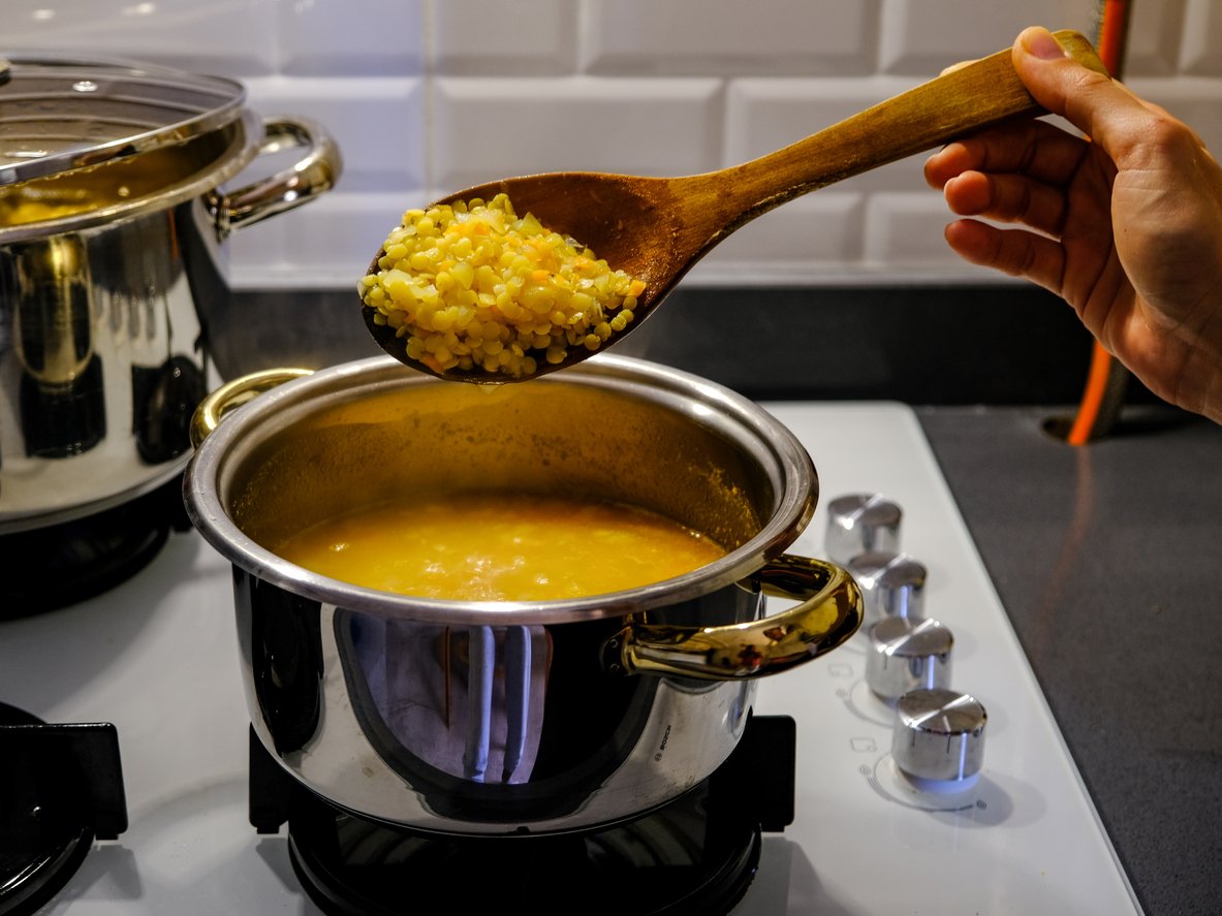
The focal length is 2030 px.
Looking at this photo, what's the depth of the wooden spoon at pixel column 741, row 191, in millimeters? Tell me briefly.
=> Depth: 782 mm.
How far from the wooden spoon at pixel column 741, row 191 is the large stainless steel pot at pixel column 512, row 660, in millimeters? Answer in a sentence.
=> It comes to 233 mm.
Taking the large stainless steel pot at pixel column 512, row 660 as the reference, how far behind it is pixel column 1072, row 70 in depth, in millimeters? Tell me briefly.
=> About 117 mm.
